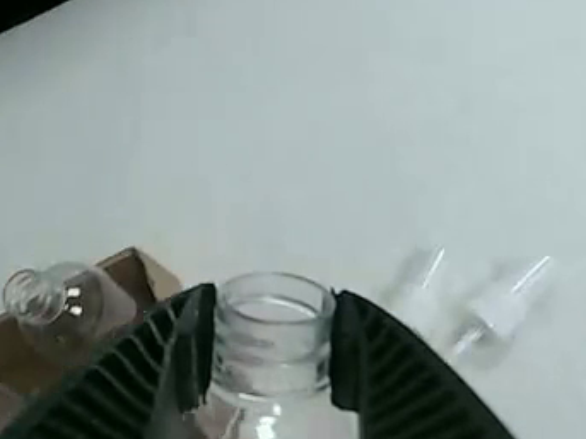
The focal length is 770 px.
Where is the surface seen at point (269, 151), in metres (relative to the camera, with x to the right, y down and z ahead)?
(-0.014, -0.039, 0.434)

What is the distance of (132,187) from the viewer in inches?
17.73

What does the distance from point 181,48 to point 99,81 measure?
0.187ft

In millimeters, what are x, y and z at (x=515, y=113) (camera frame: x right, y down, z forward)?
(114, -55, 398)

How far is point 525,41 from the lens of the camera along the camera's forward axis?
41.4cm

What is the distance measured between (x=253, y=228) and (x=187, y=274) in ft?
0.143

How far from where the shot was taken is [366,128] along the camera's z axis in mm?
420

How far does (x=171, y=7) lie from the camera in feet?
1.641

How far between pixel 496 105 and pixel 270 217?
5.21 inches

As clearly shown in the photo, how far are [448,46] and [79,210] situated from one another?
0.759 ft

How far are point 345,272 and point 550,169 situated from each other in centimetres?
11.3

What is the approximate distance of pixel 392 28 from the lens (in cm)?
44.3

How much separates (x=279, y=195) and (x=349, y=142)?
48 mm

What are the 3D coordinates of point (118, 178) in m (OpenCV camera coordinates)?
(-0.103, -0.024, 0.455)

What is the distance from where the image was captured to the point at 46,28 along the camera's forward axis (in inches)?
20.65

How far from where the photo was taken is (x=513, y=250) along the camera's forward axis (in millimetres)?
367

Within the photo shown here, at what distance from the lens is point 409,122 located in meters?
0.414

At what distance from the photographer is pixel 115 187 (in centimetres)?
45.4
